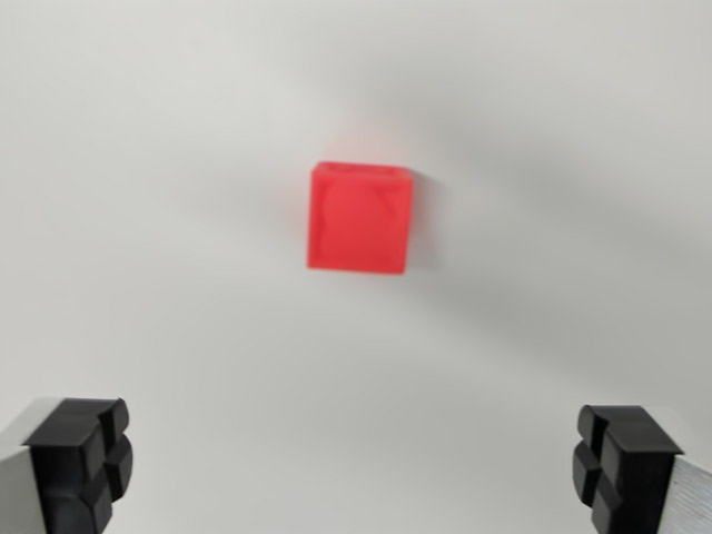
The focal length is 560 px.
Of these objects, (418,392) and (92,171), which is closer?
(92,171)

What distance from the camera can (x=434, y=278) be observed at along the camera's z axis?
1.193 feet

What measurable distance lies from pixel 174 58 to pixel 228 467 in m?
0.28

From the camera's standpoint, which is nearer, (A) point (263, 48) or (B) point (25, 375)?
(A) point (263, 48)

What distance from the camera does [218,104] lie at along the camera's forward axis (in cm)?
33.5

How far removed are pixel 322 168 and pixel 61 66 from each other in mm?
167

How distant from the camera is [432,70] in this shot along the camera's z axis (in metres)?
0.33

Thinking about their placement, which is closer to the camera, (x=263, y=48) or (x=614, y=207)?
(x=263, y=48)

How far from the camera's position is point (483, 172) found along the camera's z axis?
1.129 feet

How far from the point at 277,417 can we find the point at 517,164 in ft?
0.76

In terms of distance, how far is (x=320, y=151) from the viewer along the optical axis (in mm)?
342

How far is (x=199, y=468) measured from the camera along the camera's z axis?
0.41 metres

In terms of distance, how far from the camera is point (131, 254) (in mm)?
361

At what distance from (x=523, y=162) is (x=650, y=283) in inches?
4.54

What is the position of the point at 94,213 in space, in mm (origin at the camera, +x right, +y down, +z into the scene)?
(-169, -35, 354)

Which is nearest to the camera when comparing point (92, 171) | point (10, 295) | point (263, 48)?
point (263, 48)

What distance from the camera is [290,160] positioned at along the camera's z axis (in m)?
0.34

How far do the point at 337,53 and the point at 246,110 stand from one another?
0.207 feet

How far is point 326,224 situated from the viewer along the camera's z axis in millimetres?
302

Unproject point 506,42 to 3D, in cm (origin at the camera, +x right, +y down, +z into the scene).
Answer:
(8.1, -12.9, 32.3)

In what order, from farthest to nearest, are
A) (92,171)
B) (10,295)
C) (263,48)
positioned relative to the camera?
(10,295) > (92,171) > (263,48)

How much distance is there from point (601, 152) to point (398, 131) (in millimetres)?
122

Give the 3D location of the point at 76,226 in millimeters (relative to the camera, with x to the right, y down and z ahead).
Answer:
(-181, -27, 356)
